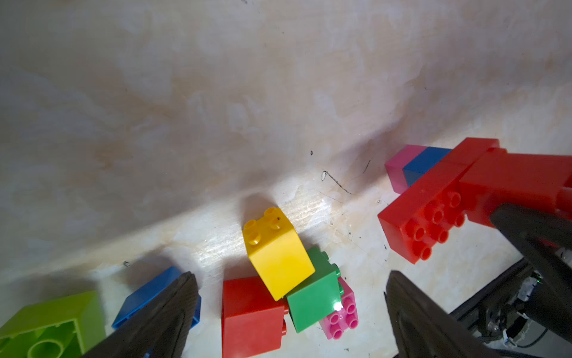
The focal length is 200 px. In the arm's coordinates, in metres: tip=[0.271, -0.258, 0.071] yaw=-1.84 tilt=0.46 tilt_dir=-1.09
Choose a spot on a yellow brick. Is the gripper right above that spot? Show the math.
Yellow brick: at (278, 257)
Going straight down, the gripper lands at: (272, 252)
Offset right in the picture ~ 0.004 m
Offset up in the picture ~ -0.004 m
Picture right, in the arm's axes = (cos(yaw), sin(yaw)) = (cos(-1.84), sin(-1.84)) = (-0.266, -0.964)
Picture up, in the arm's axes = (-sin(yaw), cos(yaw)) = (0.964, -0.266)
Move = offset right * picture right + offset up * picture up = 0.004 * (-0.266, -0.964) + (-0.004) * (0.964, -0.266) = (-0.005, -0.003) m
Target = tip + move = (0.271, -0.258) + (-0.005, -0.003) = (0.266, -0.261) m
Length of the move = sqrt((-0.005)**2 + (-0.003)**2) = 0.006 m
Lined up (within 0.02 m)? 0.006 < 0.02, so yes
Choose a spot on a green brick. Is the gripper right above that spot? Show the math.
Green brick: at (314, 299)
Going straight down, the gripper lands at: (272, 252)
Offset right in the picture ~ 0.031 m
Offset up in the picture ~ -0.039 m
Picture right, in the arm's axes = (cos(yaw), sin(yaw)) = (cos(-1.84), sin(-1.84)) = (-0.266, -0.964)
Picture up, in the arm's axes = (-sin(yaw), cos(yaw)) = (0.964, -0.266)
Move = offset right * picture right + offset up * picture up = 0.031 * (-0.266, -0.964) + (-0.039) * (0.964, -0.266) = (-0.046, -0.020) m
Target = tip + move = (0.271, -0.258) + (-0.046, -0.020) = (0.225, -0.278) m
Length of the move = sqrt((-0.046)**2 + (-0.020)**2) = 0.050 m
Lined up (within 0.02 m)? 0.050 >= 0.02, so no
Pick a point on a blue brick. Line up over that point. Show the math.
Blue brick: at (430, 157)
Going straight down, the gripper lands at: (272, 252)
Offset right in the picture ~ 0.132 m
Offset up in the picture ~ 0.049 m
Picture right, in the arm's axes = (cos(yaw), sin(yaw)) = (cos(-1.84), sin(-1.84)) = (-0.266, -0.964)
Picture up, in the arm's axes = (-sin(yaw), cos(yaw)) = (0.964, -0.266)
Move = offset right * picture right + offset up * picture up = 0.132 * (-0.266, -0.964) + 0.049 * (0.964, -0.266) = (0.012, -0.140) m
Target = tip + move = (0.271, -0.258) + (0.012, -0.140) = (0.283, -0.398) m
Length of the move = sqrt(0.012**2 + (-0.140)**2) = 0.141 m
Lined up before the move (within 0.02 m)? 0.141 >= 0.02, so no
